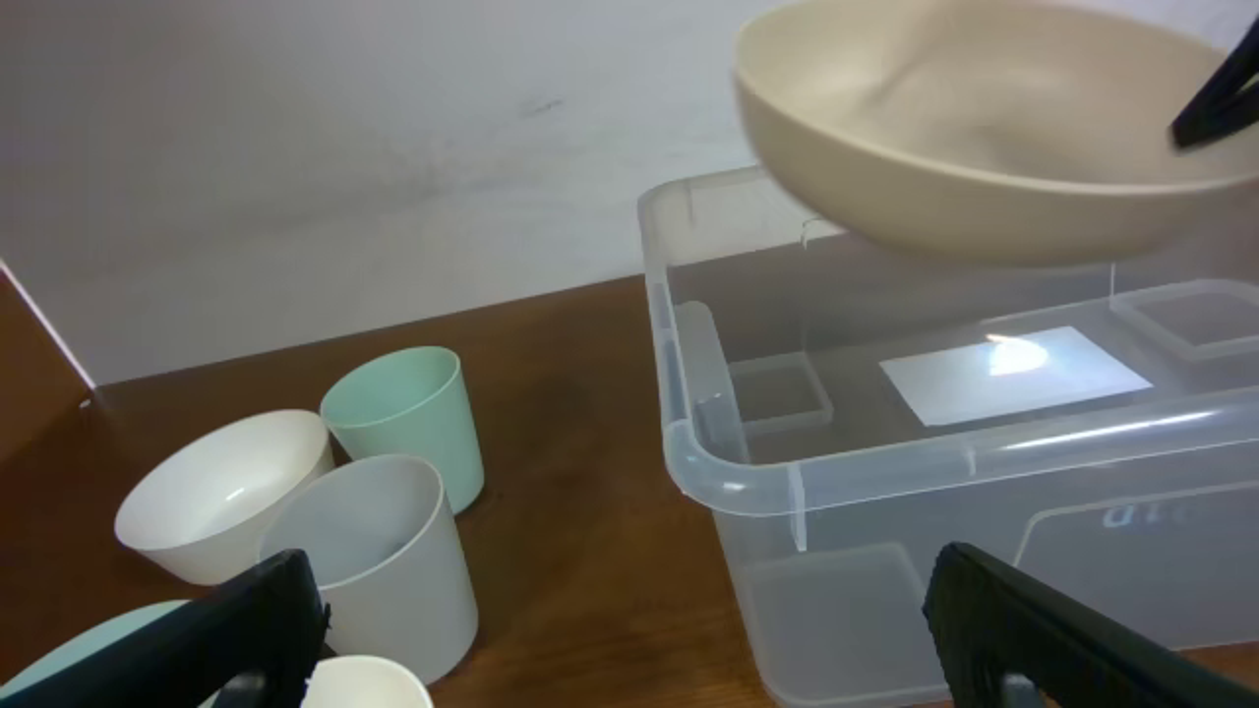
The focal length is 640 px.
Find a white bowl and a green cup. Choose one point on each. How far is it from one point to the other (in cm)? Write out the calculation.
White bowl: at (199, 510), depth: about 39.7 cm
Green cup: at (396, 392), depth: about 37.6 cm
Gap across the image: about 15.3 cm
Depth gap = 39.7 - 37.6 = 2.1 cm
Distance = sqrt(gap across the image^2 + depth gap^2) = sqrt(15.3^2 + 2.1^2) = 15.4 cm
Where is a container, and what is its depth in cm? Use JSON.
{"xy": [919, 402], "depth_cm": 37.4}
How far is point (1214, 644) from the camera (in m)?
0.229
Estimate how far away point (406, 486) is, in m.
0.283
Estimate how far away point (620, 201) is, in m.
0.589
